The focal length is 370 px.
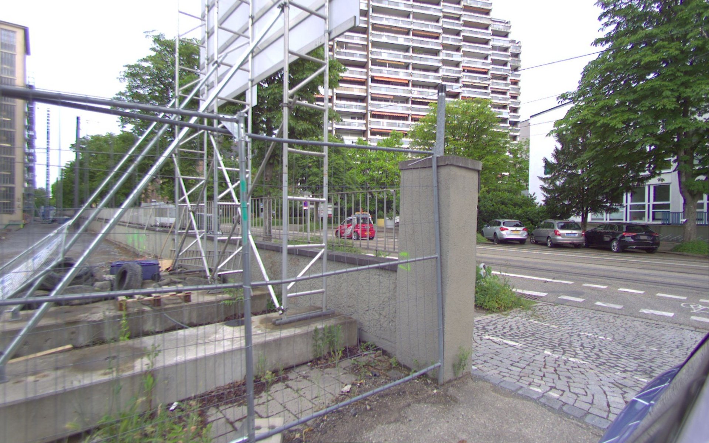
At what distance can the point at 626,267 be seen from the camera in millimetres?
11679

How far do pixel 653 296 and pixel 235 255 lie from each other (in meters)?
8.54

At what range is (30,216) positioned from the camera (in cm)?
5679

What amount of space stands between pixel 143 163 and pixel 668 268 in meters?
28.8

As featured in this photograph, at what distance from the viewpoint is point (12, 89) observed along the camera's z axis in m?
1.62

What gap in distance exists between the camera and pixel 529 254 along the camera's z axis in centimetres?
1546

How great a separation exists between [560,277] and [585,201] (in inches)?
671

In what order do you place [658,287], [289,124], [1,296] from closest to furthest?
[289,124] < [1,296] < [658,287]

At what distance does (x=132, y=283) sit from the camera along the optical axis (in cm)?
608

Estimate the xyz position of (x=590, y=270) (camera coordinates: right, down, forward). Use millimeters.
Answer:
(7157, 1513, 10894)

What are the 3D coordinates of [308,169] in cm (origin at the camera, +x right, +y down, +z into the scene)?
(-466, -519, 4127)

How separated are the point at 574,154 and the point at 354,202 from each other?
24066 mm

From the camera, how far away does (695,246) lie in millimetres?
16935

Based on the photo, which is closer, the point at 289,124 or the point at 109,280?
the point at 289,124

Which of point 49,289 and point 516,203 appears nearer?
point 49,289

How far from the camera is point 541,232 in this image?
70.9 feet

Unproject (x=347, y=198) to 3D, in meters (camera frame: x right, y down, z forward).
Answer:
(-0.03, -0.22, 4.60)

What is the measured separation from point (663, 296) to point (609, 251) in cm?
1181

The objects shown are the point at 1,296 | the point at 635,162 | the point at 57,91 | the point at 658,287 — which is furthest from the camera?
the point at 635,162

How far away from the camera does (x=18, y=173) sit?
182ft

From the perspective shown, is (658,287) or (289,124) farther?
(658,287)

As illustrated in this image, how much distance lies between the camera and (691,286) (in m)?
8.59

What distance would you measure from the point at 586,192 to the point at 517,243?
5.90 metres
